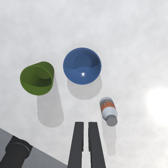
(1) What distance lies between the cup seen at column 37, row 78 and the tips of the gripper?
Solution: Approximately 32.3 centimetres
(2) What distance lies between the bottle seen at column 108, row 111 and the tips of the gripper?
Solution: Approximately 27.0 centimetres
